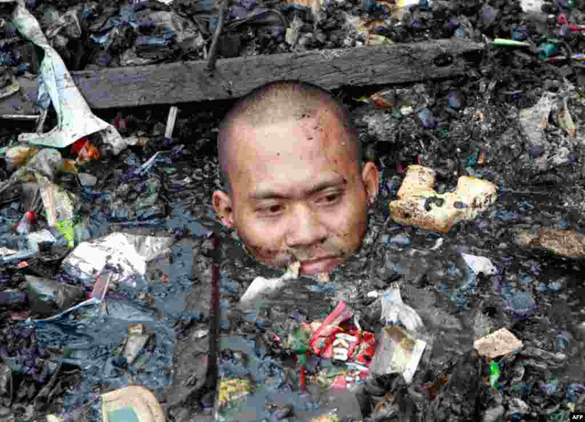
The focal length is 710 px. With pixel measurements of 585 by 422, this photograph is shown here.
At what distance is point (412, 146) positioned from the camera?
583 cm

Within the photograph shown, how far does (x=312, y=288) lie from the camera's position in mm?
4625

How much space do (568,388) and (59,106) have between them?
13.7 ft

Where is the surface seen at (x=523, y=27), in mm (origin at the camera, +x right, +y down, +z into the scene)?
(2034, -1618, 6301)

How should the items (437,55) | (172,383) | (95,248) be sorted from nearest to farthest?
(172,383) → (95,248) → (437,55)

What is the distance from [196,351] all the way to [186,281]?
0.79m

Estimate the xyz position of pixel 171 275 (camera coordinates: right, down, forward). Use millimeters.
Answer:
(-830, 443, 4906)

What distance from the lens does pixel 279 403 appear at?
12.8ft

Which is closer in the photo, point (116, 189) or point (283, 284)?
point (283, 284)

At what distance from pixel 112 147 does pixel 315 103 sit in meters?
2.01

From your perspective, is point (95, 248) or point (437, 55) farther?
point (437, 55)

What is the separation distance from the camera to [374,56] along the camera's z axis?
5.89 m

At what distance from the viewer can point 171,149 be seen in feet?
19.6

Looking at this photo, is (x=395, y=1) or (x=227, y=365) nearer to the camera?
(x=227, y=365)

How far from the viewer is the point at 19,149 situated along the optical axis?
5.59 metres

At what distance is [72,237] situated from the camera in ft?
17.0

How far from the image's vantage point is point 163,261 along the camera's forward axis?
16.4 ft

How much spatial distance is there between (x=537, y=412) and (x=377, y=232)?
181 centimetres

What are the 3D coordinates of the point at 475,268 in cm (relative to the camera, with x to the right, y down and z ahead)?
(121, 38, 473)

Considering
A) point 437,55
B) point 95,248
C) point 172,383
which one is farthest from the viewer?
point 437,55

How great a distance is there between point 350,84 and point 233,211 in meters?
1.77

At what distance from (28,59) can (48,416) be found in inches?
124

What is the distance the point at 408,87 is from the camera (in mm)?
5988
